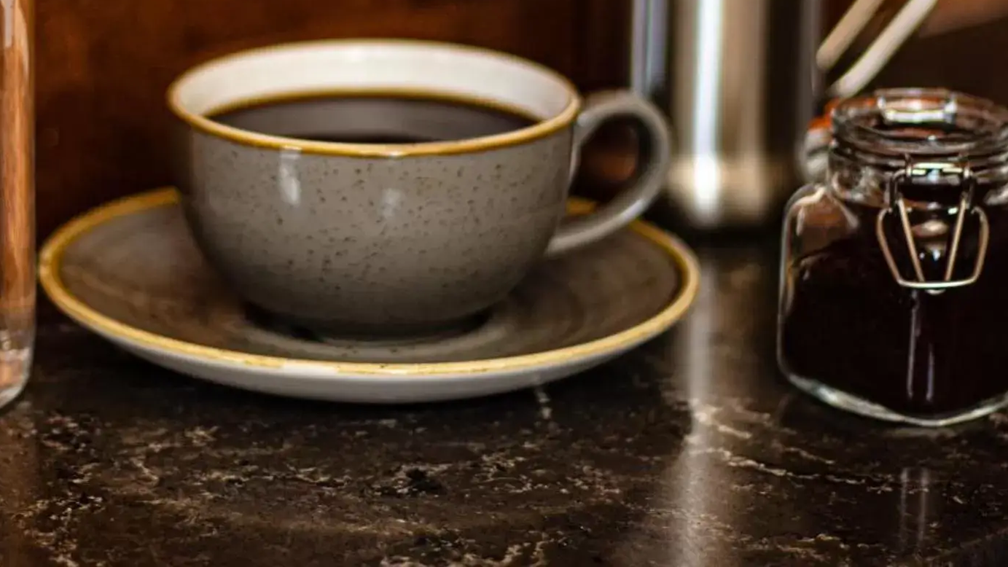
How far back from the lens is the saucer at <245, 351>?
approx. 0.867 meters
The coffee cup at <393, 180> or the spot at <622, 40>: which one is nearer the camera?
the coffee cup at <393, 180>
What's the z-distance of the spot at <329, 69> from the camera?
approx. 0.922 meters
What's the as-the-crow-flies distance from the coffee cup at <393, 180> to the saucer at <245, 351>?
approx. 0.061 meters
Could you tell me how far apart the spot at <622, 40> and the clear glass bottle at <919, 264> really are?
approx. 0.154 meters
